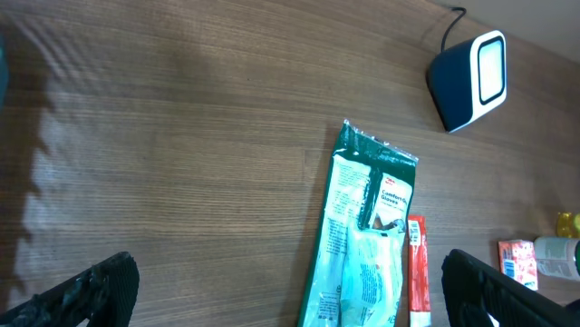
Q: If the camera pans right, does the barcode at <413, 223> leave the frame later or earlier than whatever is at the centre right now?
A: Later.
Q: After a quarter turn clockwise of the image, which of the barcode or the packet at <355, 276> lies closer to the right edge?
A: The barcode.
Q: Reading the image line by line, starting at the top like a page of text, which of the packet at <355, 276> or the barcode comes earlier?
A: The barcode.
